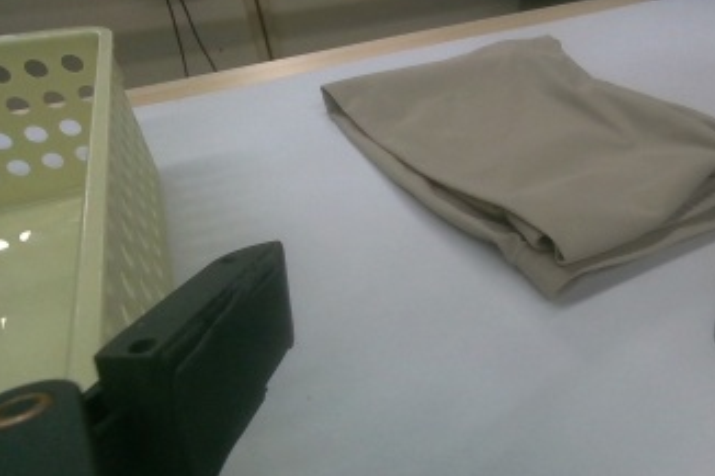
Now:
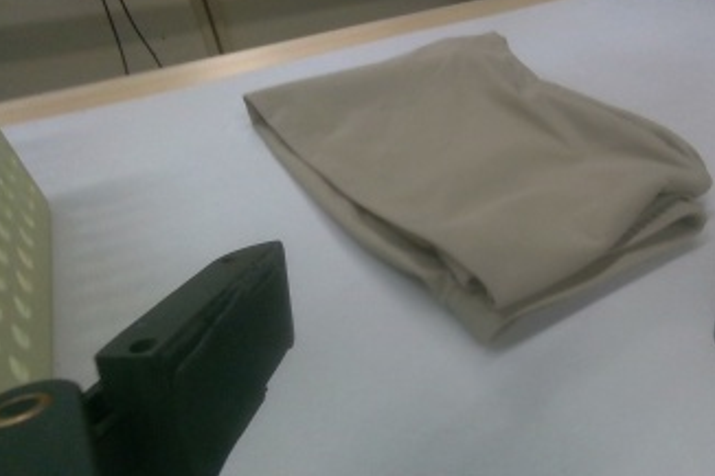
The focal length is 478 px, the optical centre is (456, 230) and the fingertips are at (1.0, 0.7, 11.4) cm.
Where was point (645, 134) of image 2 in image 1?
[697, 124]
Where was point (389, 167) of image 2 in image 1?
[456, 149]
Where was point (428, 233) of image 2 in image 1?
[499, 201]
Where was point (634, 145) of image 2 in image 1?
[686, 134]
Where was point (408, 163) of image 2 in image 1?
[474, 146]
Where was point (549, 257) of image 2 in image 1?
[611, 223]
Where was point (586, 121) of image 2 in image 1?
[639, 113]
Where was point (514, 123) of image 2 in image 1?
[570, 114]
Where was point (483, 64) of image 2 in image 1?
[540, 63]
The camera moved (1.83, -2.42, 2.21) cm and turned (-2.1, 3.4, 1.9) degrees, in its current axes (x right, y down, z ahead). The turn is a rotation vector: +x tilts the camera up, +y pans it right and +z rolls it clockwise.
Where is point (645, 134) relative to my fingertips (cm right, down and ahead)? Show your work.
In image 1: (697, 124)
Lens distortion: small
Corrected for the turn = (697, 124) rotated by (2.1, -3.4, -1.9) degrees = (661, 101)
Parallax in y = 101 − 134 = -33 px
Pixels from centre = 101 − 230 = -129 px
Depth = (focal length × move down − pixels from centre × move ahead) ÷ parallax = (478 × (-2.42) − (-129) × 2.21) ÷ (-33) = (-1156.76 − (-285.09)) ÷ (-33) = -871.67 ÷ (-33) = 26.4 cm
Right of the camera = (x − centre x) × depth ÷ focal length = (645 − 456) × 26.4 ÷ 478 = 10.4 cm
Down from the camera = (y − centre y) × depth ÷ focal length = (134 − 230) × 26.4 ÷ 478 = -5.3 cm
Offset = (right, down, depth) − fingertips = (10.4, -5.3, 26.4) − (1.0, 0.7, 11.4) = (9.4, -6.0, 15.0) cm
Is that point where the fingertips would close? no
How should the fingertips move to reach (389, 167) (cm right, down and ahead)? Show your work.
In image 1: (456, 149)
Lens distortion: small
Corrected for the turn = (456, 149) rotated by (2.1, -3.4, -1.9) degrees = (425, 131)
Parallax in x = 425 − 389 = 36 px
Pixels from centre = 425 − 456 = -31 px
Depth = (focal length × move right − pixels from centre × move ahead) ÷ parallax = (478 × 1.83 − (-31) × 2.21) ÷ 36 = (874.74 − (-68.51)) ÷ 36 = 943.25 ÷ 36 = 26.2 cm
Right of the camera = (x − centre x) × depth ÷ focal length = (389 − 456) × 26.2 ÷ 478 = -3.7 cm
Down from the camera = (y − centre y) × depth ÷ focal length = (167 − 230) × 26.2 ÷ 478 = -3.5 cm
Offset = (right, down, depth) − fingertips = (-3.7, -3.5, 26.2) − (1.0, 0.7, 11.4) = (-4.7, -4.2, 14.8) cm
Is that point where the fingertips would close? no
